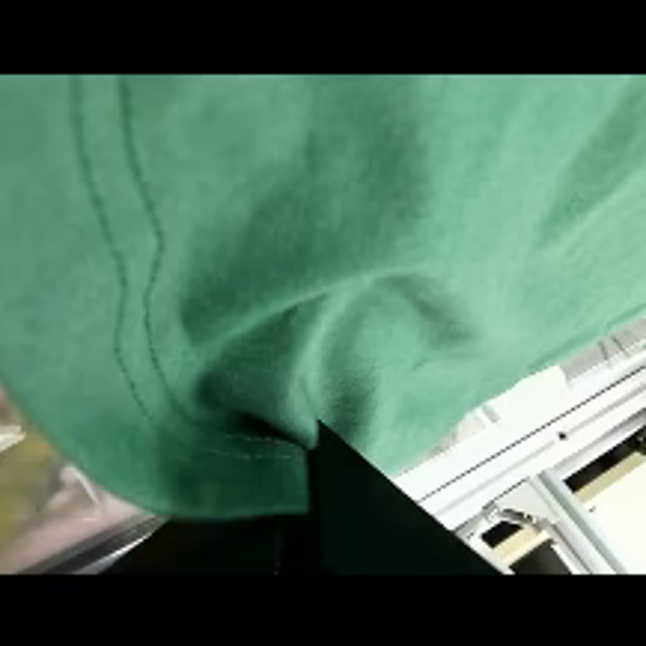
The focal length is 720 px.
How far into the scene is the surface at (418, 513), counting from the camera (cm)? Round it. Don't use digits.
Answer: twelve centimetres
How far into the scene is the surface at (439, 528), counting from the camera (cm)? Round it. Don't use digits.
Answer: eleven centimetres
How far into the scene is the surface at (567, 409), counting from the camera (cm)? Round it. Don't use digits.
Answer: forty-three centimetres
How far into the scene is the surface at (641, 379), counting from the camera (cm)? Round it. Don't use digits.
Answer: forty-seven centimetres
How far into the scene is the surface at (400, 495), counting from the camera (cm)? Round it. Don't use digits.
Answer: thirteen centimetres
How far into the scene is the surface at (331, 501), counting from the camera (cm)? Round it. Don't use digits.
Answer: thirteen centimetres
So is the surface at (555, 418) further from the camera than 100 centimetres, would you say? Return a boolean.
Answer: false
